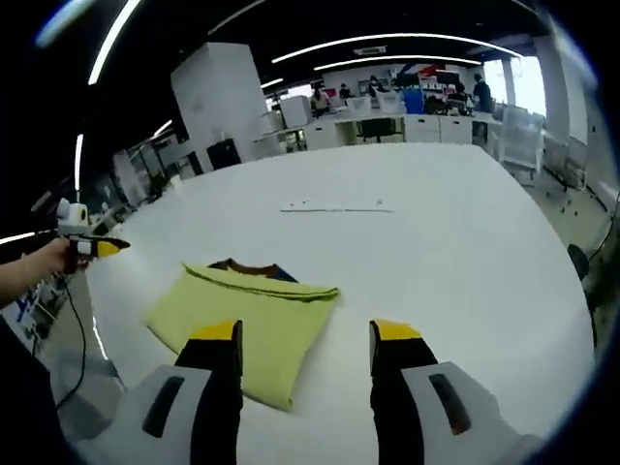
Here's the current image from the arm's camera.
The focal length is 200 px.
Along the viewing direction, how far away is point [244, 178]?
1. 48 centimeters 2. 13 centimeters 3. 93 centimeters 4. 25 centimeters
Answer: 3. 93 centimeters
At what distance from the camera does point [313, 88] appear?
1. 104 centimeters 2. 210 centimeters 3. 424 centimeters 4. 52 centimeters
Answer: 3. 424 centimeters
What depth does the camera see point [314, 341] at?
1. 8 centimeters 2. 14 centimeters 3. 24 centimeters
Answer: 3. 24 centimeters
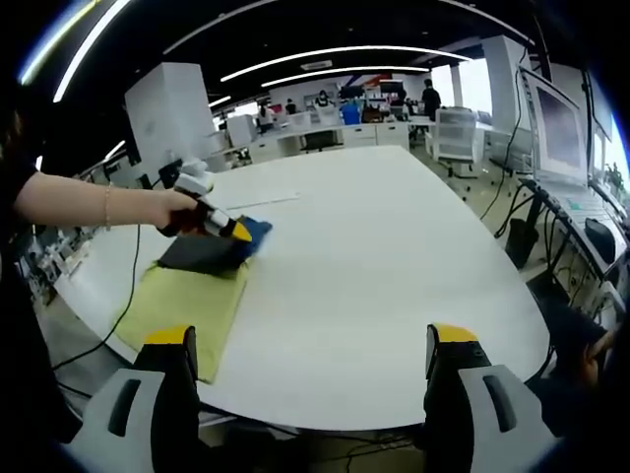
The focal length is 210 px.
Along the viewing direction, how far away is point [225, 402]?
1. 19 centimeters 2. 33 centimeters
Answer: 1. 19 centimeters
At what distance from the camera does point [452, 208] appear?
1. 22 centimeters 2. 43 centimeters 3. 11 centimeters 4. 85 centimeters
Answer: 2. 43 centimeters
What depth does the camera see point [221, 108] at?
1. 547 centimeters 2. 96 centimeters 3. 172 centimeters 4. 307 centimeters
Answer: 1. 547 centimeters
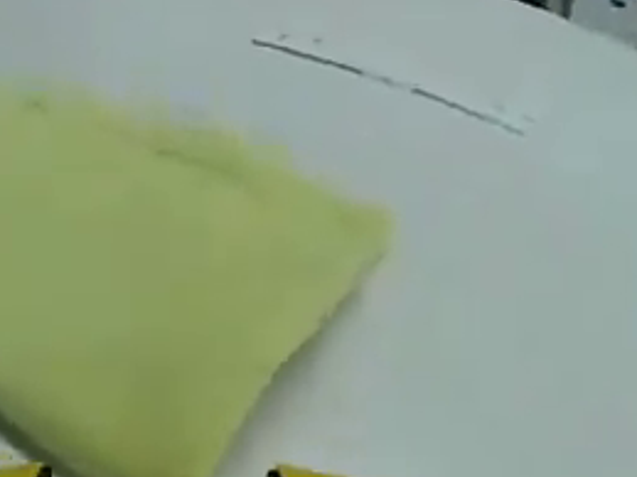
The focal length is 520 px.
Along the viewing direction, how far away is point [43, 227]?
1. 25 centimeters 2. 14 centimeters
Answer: 1. 25 centimeters
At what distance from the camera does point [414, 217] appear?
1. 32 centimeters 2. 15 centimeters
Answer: 1. 32 centimeters
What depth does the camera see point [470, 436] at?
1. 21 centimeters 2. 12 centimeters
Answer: 1. 21 centimeters
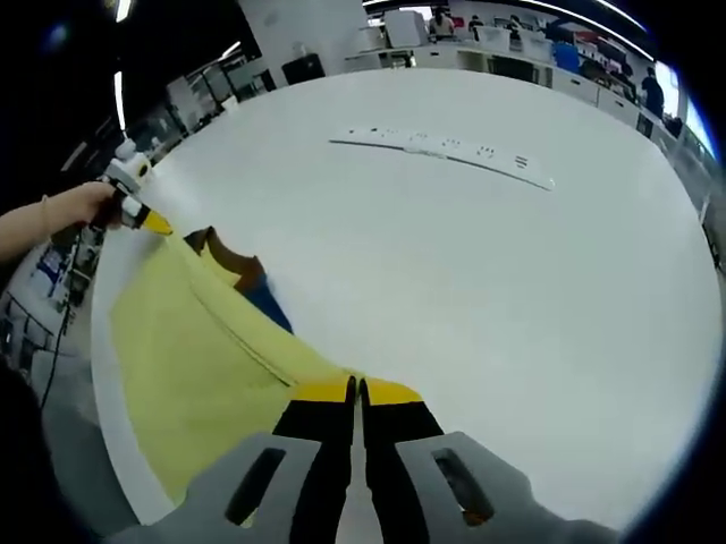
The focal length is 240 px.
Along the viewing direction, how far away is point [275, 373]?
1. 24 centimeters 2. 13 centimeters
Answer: 2. 13 centimeters
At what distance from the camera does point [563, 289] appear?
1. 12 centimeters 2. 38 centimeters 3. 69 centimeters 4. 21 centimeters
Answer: 1. 12 centimeters
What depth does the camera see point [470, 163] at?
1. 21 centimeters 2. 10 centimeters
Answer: 1. 21 centimeters
